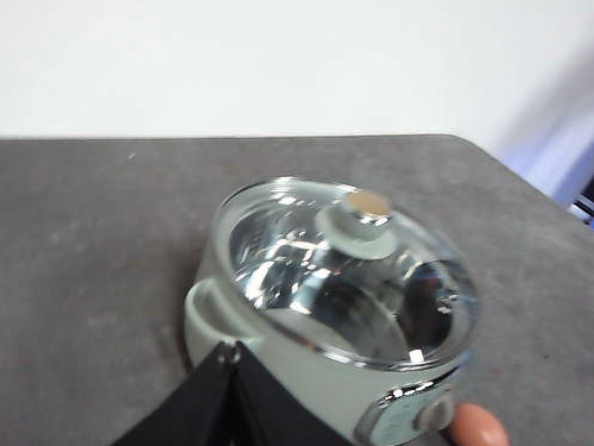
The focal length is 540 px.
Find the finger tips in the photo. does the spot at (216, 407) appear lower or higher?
lower

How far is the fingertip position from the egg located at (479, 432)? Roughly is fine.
444mm

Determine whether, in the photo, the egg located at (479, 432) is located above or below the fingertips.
below

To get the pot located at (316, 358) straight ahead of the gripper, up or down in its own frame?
down

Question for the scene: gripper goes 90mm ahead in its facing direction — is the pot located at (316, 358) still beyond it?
yes

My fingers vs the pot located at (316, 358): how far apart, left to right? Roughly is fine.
60mm right

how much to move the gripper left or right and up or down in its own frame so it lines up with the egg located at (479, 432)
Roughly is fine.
225mm right, then 254mm down

